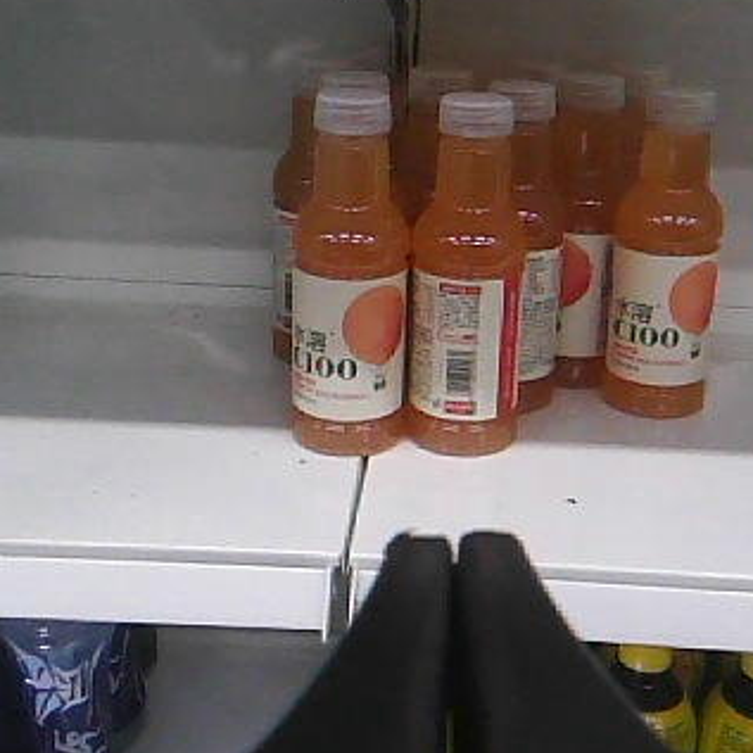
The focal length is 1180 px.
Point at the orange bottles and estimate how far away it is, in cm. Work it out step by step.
Location: (478, 269)
Edge pixels: (460, 457), (474, 91)
Size in pixels = √((474 − 460)² + (457 − 91)²) = 366 px
Physical size ≈ 19.9 cm
Distance from the camera = focal length × physical size / size in pixels = 1180 × 19.9 / 366 = 64.2 cm
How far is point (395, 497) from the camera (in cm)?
60.9
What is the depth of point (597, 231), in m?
0.721
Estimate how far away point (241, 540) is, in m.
0.566
